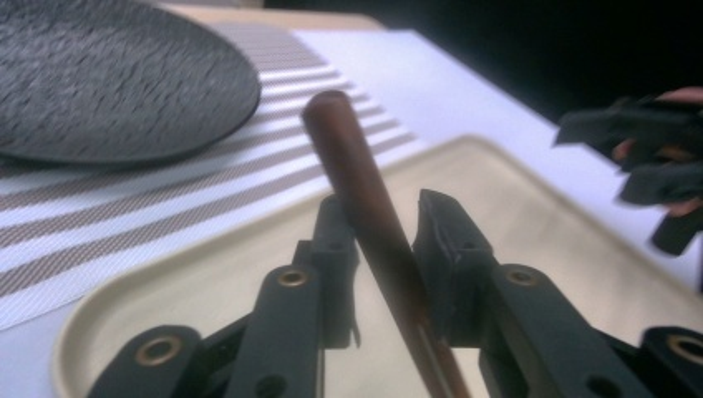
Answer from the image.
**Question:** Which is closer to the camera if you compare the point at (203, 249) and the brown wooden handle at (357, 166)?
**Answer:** That's the brown wooden handle at (357, 166).

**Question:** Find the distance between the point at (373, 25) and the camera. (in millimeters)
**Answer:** Its depth is about 589 millimeters.

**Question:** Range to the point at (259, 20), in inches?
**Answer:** About 17.8 inches from the camera.

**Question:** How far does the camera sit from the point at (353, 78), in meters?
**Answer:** 0.398 meters, roughly.

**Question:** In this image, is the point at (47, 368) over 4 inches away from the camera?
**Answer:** yes

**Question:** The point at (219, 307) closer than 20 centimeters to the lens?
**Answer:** yes

